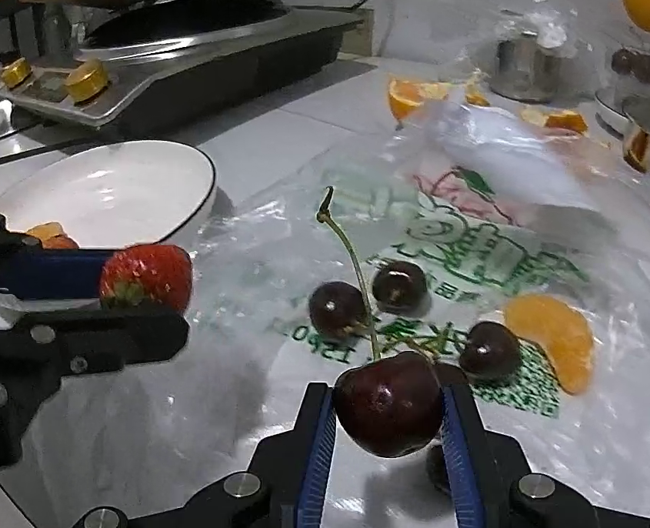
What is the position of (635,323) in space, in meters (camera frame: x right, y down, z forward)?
(0.150, 0.029, 0.194)

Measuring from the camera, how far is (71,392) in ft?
0.65

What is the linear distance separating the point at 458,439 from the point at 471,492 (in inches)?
0.69

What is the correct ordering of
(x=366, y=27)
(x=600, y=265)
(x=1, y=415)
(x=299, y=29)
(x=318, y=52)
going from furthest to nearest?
(x=366, y=27) → (x=318, y=52) → (x=299, y=29) → (x=600, y=265) → (x=1, y=415)

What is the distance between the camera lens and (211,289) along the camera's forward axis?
0.841ft

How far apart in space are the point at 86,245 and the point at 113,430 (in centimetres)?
15.1

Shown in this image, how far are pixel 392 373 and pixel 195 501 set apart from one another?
5.7 cm

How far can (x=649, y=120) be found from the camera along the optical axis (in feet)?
0.99

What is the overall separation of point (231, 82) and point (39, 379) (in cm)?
41.6

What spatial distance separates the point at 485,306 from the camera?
237 mm

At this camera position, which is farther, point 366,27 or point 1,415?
point 366,27

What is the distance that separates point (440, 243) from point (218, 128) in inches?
10.86

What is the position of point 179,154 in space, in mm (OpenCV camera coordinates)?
(-110, -81, 337)

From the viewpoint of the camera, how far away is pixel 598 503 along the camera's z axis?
0.470 ft

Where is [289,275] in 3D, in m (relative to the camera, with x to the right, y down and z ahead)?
(-0.020, 0.006, 0.264)

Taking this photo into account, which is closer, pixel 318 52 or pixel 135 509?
pixel 135 509

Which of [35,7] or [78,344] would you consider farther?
[35,7]

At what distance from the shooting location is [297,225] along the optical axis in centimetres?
27.7

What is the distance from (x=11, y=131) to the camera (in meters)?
0.53

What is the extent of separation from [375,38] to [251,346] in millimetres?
610

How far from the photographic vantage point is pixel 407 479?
165mm

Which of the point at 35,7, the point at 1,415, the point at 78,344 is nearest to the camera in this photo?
the point at 1,415

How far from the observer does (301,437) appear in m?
0.10
